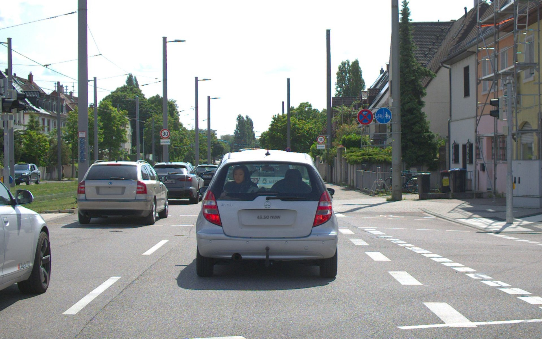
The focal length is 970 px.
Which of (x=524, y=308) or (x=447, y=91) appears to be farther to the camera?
(x=447, y=91)

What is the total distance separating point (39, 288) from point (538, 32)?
26.5 metres

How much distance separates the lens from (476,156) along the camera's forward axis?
42.7 meters

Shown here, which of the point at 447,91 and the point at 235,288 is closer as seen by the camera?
the point at 235,288

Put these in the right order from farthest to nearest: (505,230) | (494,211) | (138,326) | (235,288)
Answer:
(494,211) > (505,230) > (235,288) > (138,326)

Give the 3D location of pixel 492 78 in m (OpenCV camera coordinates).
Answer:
(7.94, -3.09, 34.47)

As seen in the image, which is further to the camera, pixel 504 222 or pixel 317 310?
pixel 504 222

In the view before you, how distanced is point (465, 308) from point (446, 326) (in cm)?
121

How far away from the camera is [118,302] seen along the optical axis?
31.2ft

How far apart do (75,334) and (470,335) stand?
3254 millimetres

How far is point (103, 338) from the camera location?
7675 mm

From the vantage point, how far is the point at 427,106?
1952 inches

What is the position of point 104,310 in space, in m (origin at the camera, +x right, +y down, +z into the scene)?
(-1.54, 1.34, 9.05)

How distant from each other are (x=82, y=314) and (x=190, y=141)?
48538 mm

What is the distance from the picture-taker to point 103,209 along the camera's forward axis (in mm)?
21122

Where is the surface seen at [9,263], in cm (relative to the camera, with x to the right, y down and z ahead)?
(-233, 87, 869)

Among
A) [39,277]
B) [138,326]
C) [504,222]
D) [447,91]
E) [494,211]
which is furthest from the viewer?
[447,91]

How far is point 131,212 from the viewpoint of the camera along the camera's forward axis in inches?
832

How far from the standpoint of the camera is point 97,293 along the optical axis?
10216 mm

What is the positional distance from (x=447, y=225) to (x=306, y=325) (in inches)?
602

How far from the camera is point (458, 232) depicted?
2105 cm

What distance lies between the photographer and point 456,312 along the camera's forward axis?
919 cm

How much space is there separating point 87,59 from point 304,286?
22.3 meters
